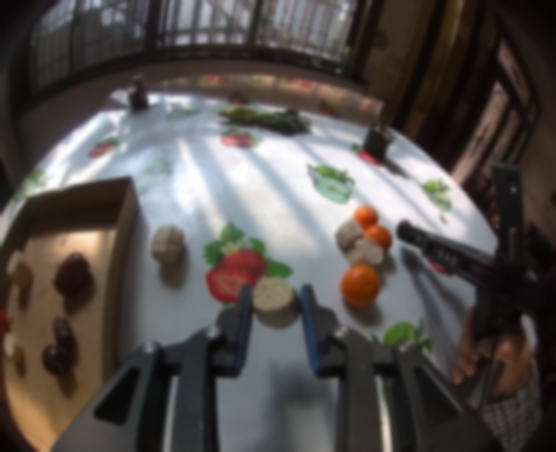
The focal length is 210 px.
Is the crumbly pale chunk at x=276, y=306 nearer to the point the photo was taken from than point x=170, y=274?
yes
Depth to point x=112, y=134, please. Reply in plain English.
The camera is 12.4 inches from point x=112, y=134.
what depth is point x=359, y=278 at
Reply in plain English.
6.5 inches or so.
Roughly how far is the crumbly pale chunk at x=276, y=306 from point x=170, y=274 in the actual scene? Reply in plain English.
Approximately 4.3 inches.
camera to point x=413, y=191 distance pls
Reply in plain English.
Approximately 13.8 inches.
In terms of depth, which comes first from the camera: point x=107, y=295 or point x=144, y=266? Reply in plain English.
The nearer one is point x=107, y=295.
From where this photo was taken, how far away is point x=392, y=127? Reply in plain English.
48.2 inches from the camera.
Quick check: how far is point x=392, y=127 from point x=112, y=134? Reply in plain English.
The distance is about 62.1 inches.
